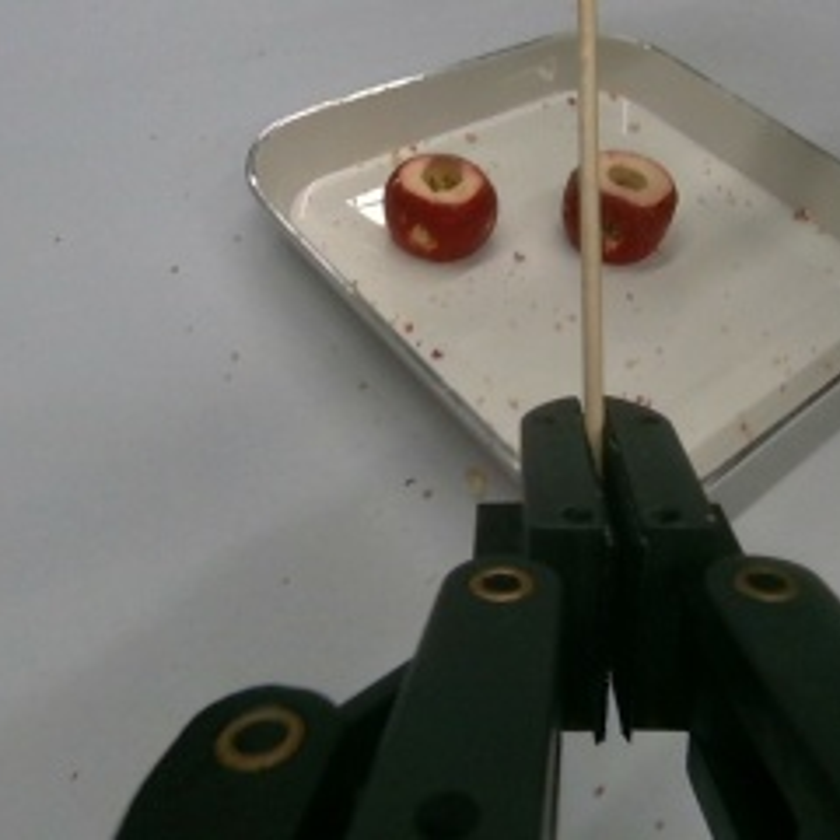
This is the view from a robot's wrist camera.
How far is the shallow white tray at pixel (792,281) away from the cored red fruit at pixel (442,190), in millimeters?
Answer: 101 mm
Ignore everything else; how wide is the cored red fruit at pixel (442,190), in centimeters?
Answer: 2.7 cm
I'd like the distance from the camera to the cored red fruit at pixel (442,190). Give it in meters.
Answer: 0.201 m
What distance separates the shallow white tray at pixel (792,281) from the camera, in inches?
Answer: 8.4 in
